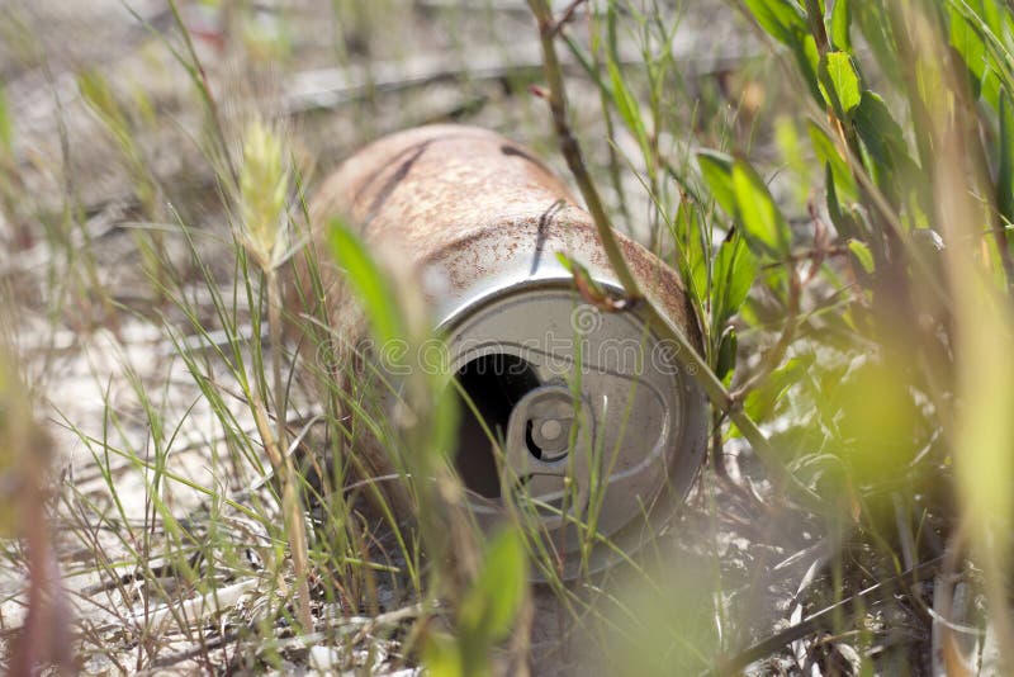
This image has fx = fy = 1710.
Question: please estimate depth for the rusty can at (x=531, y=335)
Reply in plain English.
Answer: As far as I can tell, the rusty can at (x=531, y=335) is 331 millimetres from the camera.

